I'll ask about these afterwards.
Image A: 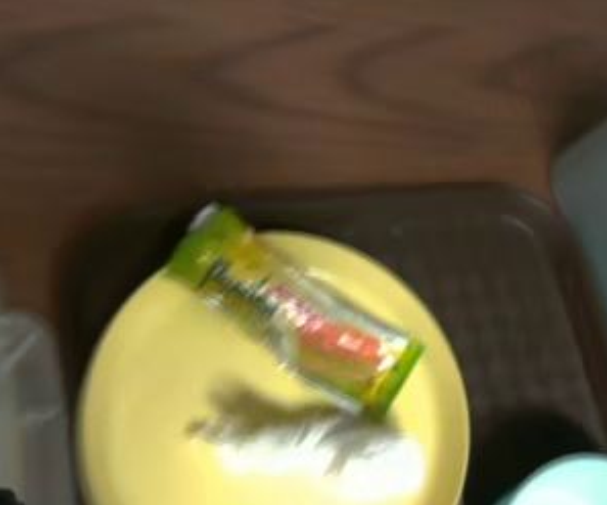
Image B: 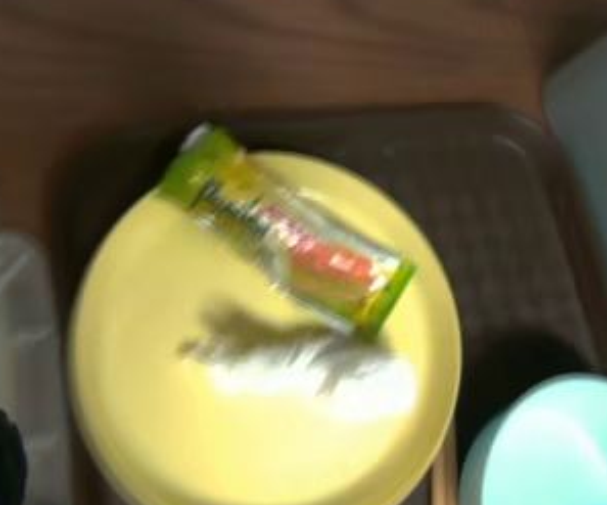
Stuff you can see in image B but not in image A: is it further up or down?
down

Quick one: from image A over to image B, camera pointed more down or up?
down

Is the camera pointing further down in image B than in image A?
yes

